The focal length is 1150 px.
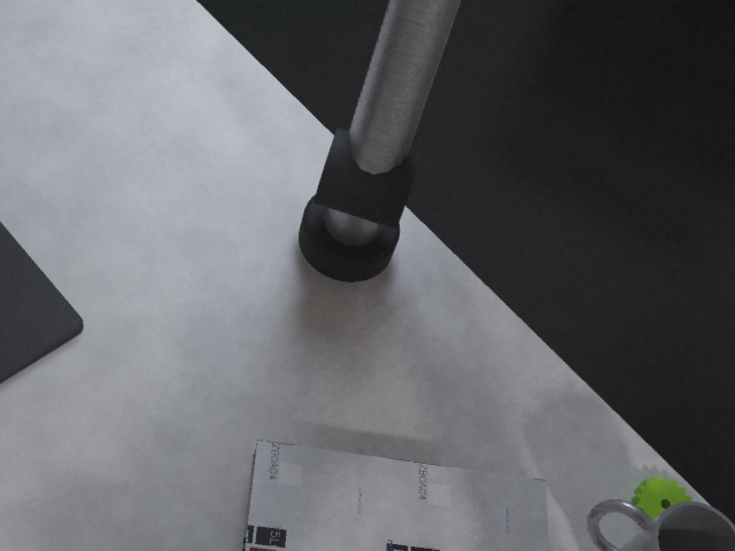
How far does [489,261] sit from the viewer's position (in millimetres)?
1977

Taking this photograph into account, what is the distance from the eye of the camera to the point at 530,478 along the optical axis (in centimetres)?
92.2

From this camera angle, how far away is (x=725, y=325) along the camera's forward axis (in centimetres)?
200.3

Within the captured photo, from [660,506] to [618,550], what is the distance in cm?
7.2

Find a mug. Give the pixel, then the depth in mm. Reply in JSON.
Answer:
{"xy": [674, 529], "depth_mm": 883}

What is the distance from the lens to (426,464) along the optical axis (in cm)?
90.9

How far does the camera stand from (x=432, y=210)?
2010 millimetres

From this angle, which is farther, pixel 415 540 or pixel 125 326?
pixel 125 326

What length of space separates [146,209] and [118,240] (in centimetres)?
4.1

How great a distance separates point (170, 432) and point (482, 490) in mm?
252

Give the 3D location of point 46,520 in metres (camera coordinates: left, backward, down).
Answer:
(0.241, -0.854, 0.184)

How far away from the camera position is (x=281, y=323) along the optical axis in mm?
986

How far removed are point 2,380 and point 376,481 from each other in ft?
1.002

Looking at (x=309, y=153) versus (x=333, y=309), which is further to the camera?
(x=309, y=153)

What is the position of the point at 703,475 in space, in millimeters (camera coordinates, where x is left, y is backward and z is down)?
(-530, -1836, 316)

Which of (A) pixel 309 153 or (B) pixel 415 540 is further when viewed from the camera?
(A) pixel 309 153

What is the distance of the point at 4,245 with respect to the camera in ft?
3.143

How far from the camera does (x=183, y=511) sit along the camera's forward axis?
88.0 centimetres
